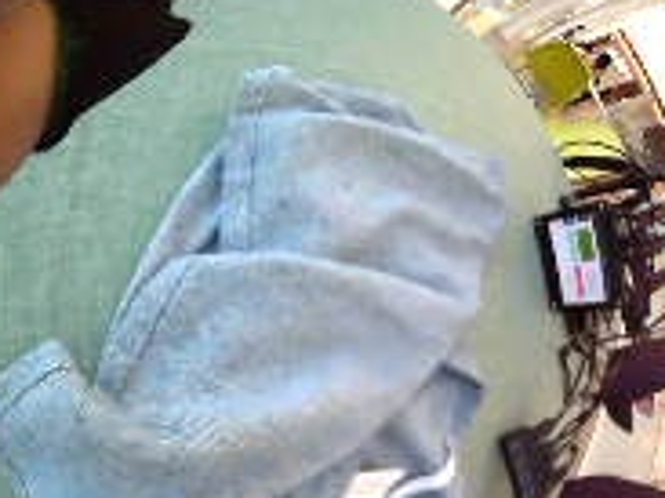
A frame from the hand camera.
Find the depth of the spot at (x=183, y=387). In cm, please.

10.1cm

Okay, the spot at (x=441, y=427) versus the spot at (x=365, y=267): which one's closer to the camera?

the spot at (x=365, y=267)

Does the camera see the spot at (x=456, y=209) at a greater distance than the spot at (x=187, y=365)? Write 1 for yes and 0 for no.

1

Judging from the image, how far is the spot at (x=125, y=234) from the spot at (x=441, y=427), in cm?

25.8cm

